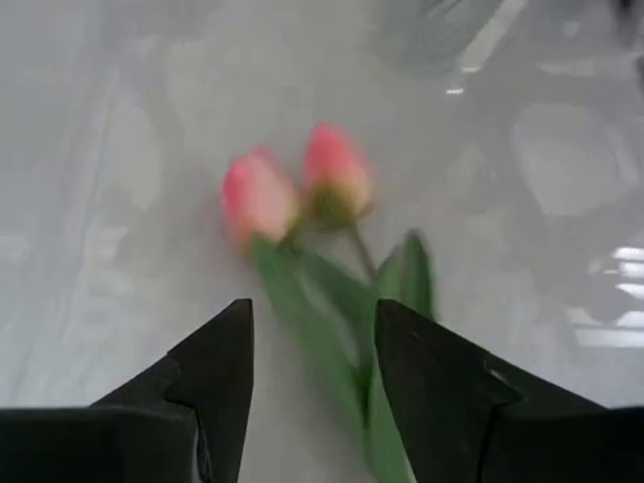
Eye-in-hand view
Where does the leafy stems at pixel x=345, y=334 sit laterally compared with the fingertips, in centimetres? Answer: 2.0 cm to the right
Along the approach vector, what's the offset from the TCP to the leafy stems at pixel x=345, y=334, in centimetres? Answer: About 6.8 cm
